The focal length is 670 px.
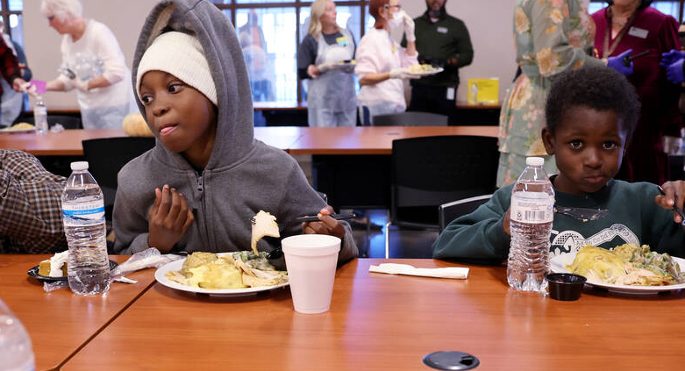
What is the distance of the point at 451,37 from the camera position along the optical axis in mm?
6967

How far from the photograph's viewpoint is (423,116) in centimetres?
490

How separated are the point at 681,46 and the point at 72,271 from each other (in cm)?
297

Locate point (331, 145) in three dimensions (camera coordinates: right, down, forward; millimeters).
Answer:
(-59, -217, 3595)

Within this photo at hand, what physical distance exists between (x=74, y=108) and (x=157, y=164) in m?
7.00

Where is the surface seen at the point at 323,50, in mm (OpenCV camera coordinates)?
(-182, -1250, 6172)

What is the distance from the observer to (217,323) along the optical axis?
3.97 feet

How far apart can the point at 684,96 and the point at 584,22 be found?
73 centimetres

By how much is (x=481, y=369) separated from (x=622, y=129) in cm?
96

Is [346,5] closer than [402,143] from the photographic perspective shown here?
No

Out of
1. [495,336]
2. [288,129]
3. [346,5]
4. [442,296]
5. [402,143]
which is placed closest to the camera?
[495,336]

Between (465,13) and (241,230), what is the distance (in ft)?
21.5

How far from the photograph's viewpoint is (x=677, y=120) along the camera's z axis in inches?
132

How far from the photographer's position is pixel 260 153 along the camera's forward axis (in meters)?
1.78

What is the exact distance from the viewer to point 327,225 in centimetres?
150

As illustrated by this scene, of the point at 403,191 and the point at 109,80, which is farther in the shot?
the point at 109,80

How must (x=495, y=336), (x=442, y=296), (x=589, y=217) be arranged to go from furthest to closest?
1. (x=589, y=217)
2. (x=442, y=296)
3. (x=495, y=336)

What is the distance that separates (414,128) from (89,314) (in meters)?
3.28

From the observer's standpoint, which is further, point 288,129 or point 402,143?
point 288,129

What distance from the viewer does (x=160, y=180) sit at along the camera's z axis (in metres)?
1.74

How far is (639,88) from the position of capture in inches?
124

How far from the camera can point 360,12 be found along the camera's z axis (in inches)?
317

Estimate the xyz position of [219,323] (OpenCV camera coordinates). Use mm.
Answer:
(-224, 250, 1211)
